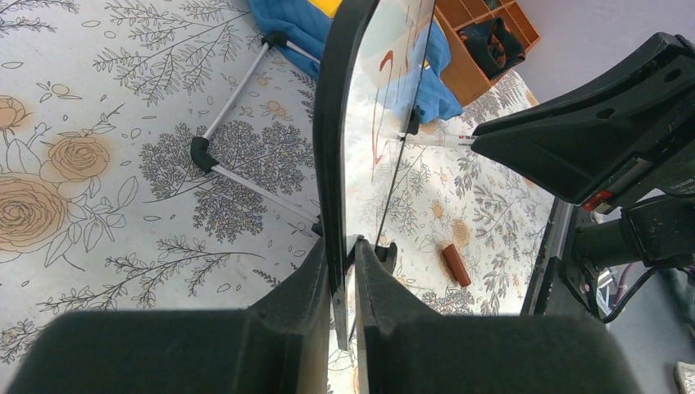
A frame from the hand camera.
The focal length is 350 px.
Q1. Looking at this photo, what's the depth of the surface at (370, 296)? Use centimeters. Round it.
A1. 8

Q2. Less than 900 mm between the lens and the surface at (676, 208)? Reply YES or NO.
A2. YES.

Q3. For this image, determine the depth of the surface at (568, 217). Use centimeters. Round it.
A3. 53

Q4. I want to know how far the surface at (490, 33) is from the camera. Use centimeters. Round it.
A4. 47

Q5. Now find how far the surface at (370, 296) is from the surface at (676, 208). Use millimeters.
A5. 516

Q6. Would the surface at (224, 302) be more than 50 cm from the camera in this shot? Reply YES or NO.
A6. NO.

